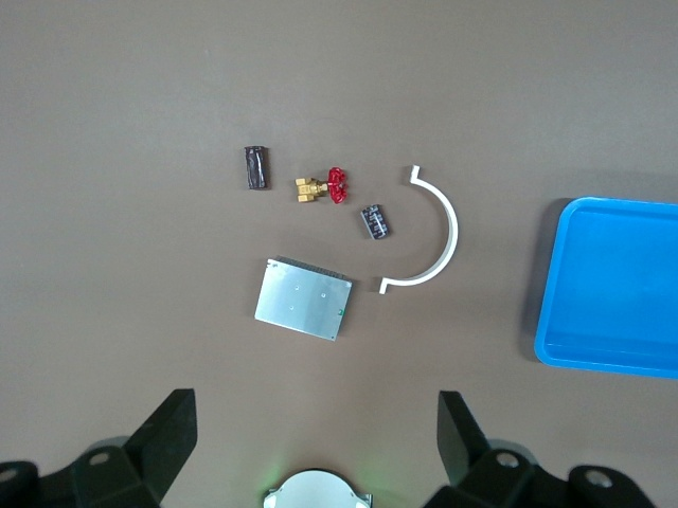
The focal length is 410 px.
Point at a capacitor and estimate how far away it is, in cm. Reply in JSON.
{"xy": [373, 221], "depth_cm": 60.8}
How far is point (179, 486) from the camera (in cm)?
74.5
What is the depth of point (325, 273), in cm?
62.6
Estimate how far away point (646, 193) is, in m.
0.605
